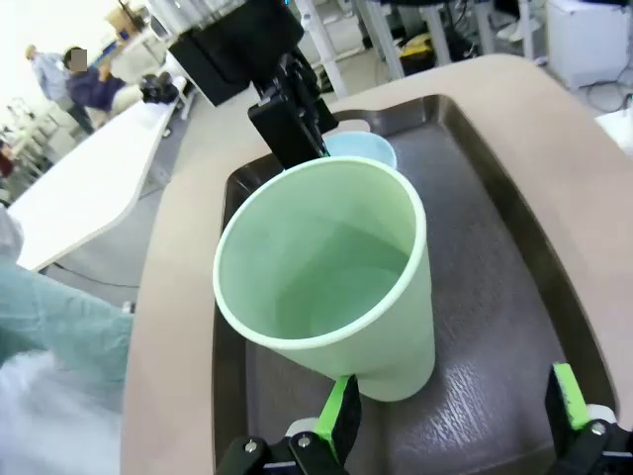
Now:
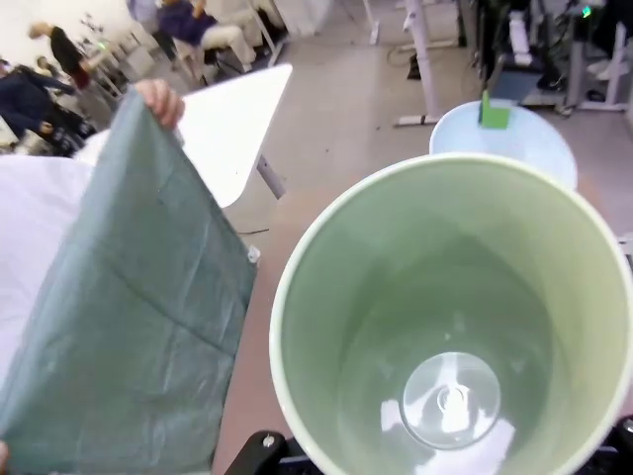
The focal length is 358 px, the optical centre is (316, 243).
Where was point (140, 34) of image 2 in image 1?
[58, 114]
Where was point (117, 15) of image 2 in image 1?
[32, 98]
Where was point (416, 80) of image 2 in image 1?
[331, 91]
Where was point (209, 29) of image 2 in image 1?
[118, 91]
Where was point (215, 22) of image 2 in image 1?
[123, 83]
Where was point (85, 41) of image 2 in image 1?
[5, 129]
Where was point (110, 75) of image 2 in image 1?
[35, 162]
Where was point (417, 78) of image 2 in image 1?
[331, 89]
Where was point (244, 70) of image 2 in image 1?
hidden
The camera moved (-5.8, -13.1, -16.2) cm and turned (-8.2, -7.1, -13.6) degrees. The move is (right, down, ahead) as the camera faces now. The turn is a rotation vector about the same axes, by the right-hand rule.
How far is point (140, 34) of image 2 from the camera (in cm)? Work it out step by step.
Match in image 1: (58, 114)
Lens distortion: too large to triangulate
Depth ~ 464.4 cm
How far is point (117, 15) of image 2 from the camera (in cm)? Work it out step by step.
Match in image 1: (32, 98)
Lens distortion: too large to triangulate
Depth ~ 380.9 cm
